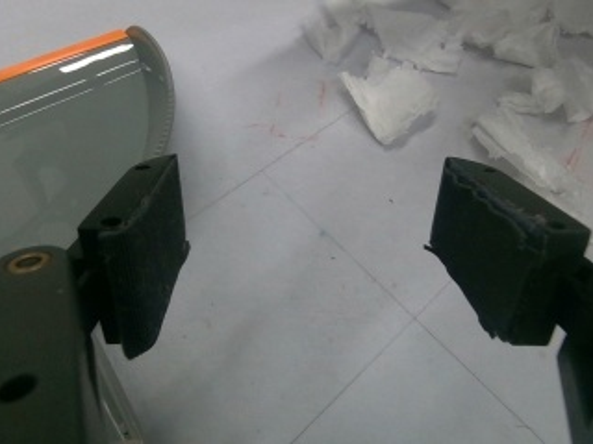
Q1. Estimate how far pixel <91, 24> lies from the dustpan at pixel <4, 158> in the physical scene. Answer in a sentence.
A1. Measured in 3D, the distance from the dustpan at pixel <4, 158> to pixel <91, 24> is 104 mm.

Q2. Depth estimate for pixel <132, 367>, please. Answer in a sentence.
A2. Pixel <132, 367> is at a depth of 143 mm.

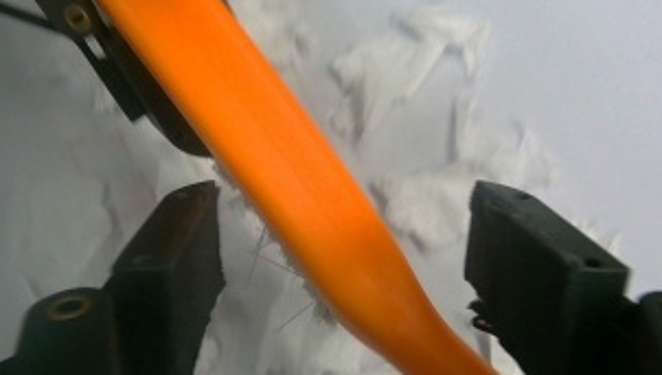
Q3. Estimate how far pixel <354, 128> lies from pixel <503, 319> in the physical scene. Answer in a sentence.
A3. Measured in 3D, the distance from pixel <503, 319> to pixel <354, 128> is 159 mm.

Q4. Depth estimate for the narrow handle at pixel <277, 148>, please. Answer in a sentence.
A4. The narrow handle at pixel <277, 148> is at a depth of 81 mm.

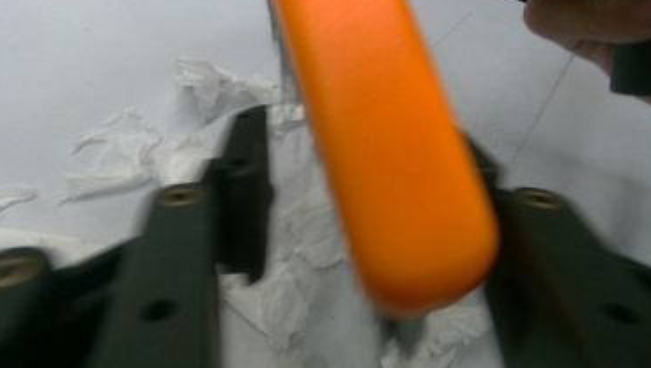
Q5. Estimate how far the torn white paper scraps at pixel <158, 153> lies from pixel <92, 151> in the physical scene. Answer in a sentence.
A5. Measured in 3D, the distance from pixel <92, 151> to the torn white paper scraps at pixel <158, 153> is 35 mm.

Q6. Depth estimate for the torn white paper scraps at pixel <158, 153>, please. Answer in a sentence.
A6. The torn white paper scraps at pixel <158, 153> is at a depth of 206 mm.

